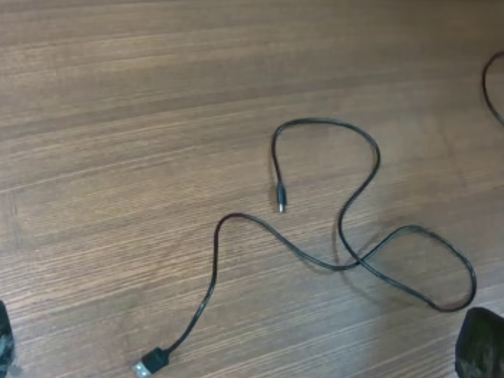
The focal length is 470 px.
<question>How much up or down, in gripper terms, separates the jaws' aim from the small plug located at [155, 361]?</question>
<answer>Move 21.6 cm down.</answer>
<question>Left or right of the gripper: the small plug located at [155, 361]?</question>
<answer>It's left for the small plug located at [155, 361].</answer>
